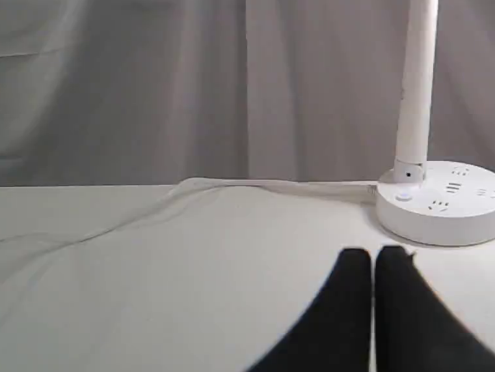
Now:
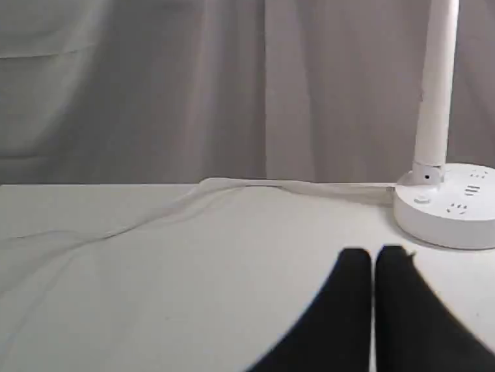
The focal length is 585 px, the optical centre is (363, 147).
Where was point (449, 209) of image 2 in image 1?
[430, 206]
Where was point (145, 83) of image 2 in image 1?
[124, 82]
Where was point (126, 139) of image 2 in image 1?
[106, 140]
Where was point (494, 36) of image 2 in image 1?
[475, 33]
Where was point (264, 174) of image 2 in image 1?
[246, 174]
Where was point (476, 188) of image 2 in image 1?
[457, 185]
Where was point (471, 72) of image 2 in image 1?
[452, 70]
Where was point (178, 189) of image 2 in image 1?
[158, 190]
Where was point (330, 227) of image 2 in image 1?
[314, 227]
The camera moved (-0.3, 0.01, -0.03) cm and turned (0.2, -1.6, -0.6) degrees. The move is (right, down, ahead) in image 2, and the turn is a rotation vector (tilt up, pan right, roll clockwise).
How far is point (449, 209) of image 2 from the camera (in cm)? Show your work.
Same point in image 1: (430, 206)
Lens distortion: small
With the camera's turn undone = (430, 206) rotated by (-0.2, 1.6, 0.6) degrees = (446, 209)
Parallax in x = 446 - 449 = -3 px, too small to triangulate
Estimated depth ~ 57.9 cm
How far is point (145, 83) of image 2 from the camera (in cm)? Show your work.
Same point in image 1: (124, 82)
Lens distortion: small
With the camera's turn undone = (124, 82) rotated by (-0.2, 1.6, 0.6) degrees = (144, 82)
Parallax in x = 144 - 145 = -1 px, too small to triangulate
Estimated depth ~ 143.2 cm
